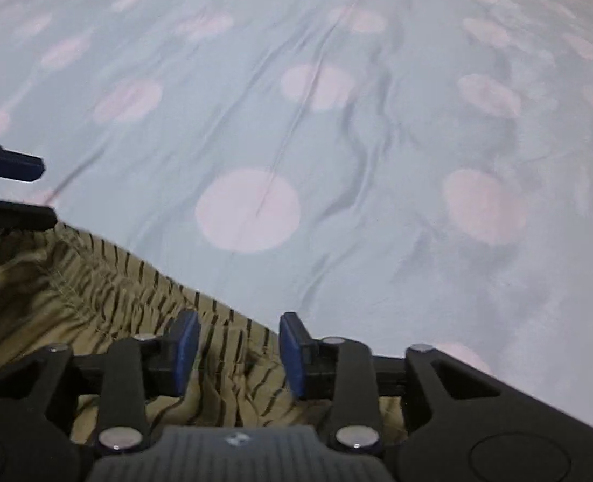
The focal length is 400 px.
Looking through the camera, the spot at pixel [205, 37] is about 39.5 cm away.
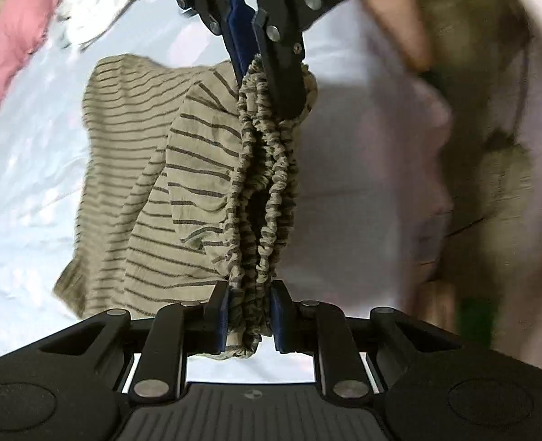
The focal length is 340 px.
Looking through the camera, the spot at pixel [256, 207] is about 15.1 cm away.
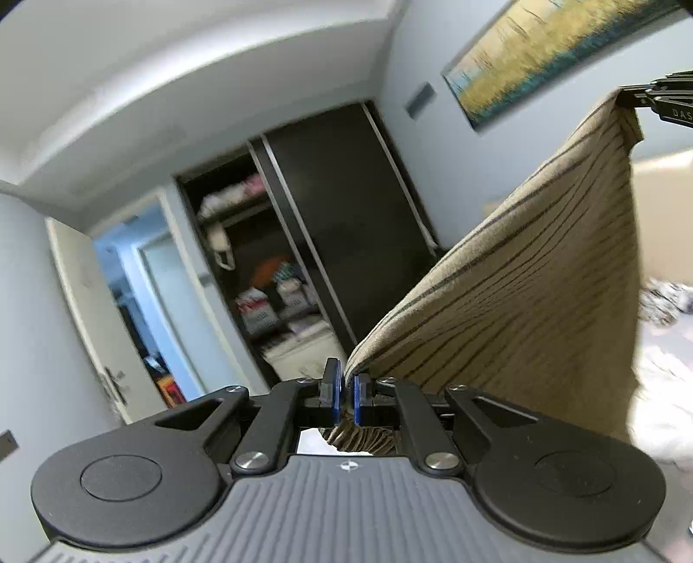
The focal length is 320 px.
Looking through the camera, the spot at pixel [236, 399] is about 8.5 cm away.
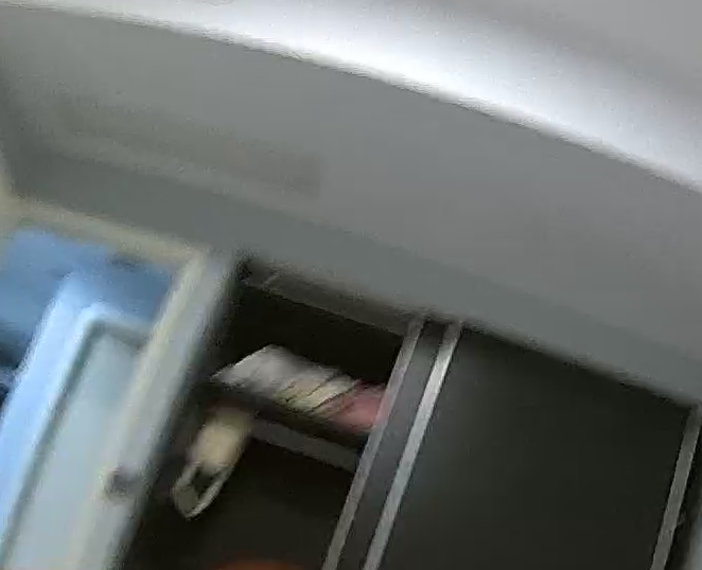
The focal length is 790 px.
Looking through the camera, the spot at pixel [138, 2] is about 216.5 cm away.
